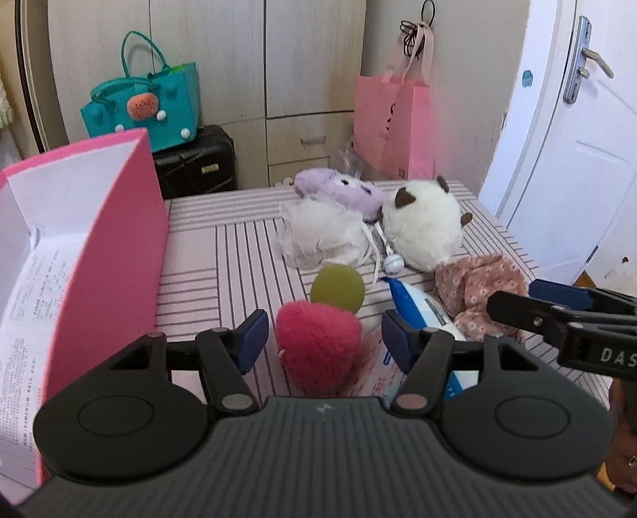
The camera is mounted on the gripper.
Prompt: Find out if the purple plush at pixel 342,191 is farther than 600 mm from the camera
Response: No

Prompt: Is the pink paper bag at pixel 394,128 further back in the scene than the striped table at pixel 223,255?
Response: Yes

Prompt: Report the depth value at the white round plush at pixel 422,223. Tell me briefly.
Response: That's 240 mm.

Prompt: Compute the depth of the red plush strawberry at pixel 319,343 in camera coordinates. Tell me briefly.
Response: Depth: 170 mm.

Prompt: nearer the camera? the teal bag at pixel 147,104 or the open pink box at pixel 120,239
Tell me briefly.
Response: The open pink box is closer.

